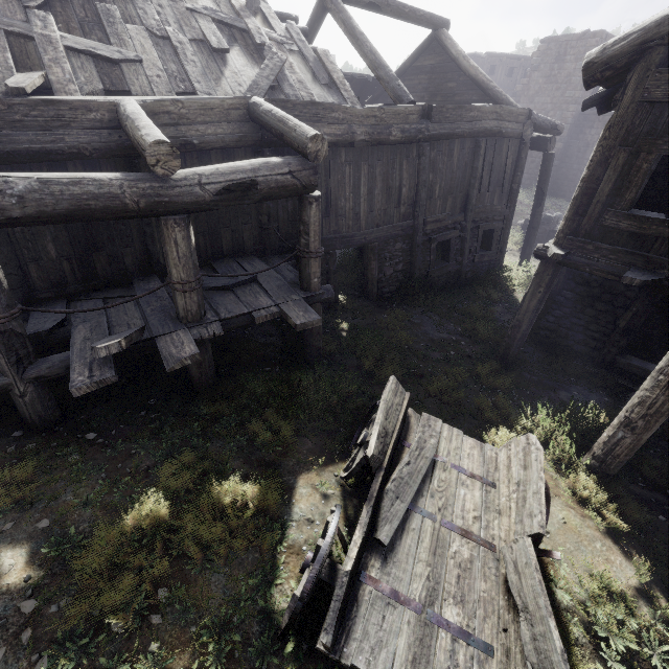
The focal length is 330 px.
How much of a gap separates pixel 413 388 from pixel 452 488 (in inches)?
125

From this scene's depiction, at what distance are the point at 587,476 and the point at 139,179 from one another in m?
8.02

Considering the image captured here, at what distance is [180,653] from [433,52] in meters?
17.9

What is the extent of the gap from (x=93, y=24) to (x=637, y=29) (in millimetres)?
9679

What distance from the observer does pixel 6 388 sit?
446cm

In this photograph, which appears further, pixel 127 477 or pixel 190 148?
pixel 190 148

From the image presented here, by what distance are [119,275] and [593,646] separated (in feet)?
29.4

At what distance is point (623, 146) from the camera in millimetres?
5762

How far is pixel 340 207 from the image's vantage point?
866 centimetres

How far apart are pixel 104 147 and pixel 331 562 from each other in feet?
23.1

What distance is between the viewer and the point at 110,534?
140 inches

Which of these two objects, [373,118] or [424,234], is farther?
[424,234]

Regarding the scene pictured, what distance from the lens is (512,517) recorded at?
3.70 meters

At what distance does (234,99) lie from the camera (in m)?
6.38

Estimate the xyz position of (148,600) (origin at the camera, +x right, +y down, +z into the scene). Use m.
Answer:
(-1.78, 2.55, 3.21)

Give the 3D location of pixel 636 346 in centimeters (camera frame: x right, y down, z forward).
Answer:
(936, 37, 1038)

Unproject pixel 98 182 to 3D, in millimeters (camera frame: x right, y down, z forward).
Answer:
(-2932, -1892, 4160)

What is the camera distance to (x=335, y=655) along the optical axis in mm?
2707

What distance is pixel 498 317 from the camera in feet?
36.0

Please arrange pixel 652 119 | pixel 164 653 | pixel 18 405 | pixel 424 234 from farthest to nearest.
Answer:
pixel 424 234 → pixel 652 119 → pixel 18 405 → pixel 164 653

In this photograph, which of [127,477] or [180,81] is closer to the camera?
[127,477]

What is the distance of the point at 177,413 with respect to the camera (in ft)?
18.5

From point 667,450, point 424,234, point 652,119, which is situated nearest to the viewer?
point 652,119
